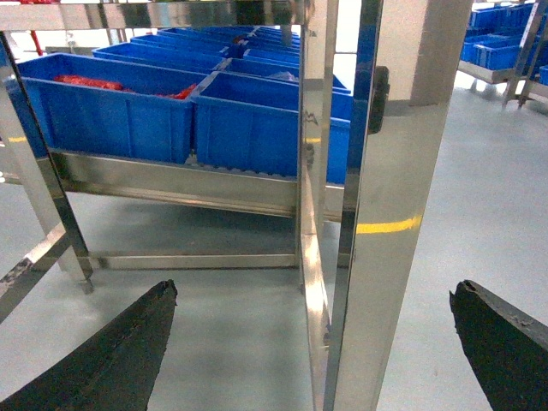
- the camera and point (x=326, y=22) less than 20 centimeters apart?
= No.
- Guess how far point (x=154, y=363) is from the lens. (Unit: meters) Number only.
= 0.091
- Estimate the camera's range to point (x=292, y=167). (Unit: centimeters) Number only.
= 89.5
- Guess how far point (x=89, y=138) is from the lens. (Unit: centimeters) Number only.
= 84.0
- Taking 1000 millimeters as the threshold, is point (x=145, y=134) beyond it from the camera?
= No.
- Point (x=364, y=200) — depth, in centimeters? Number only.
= 19.5
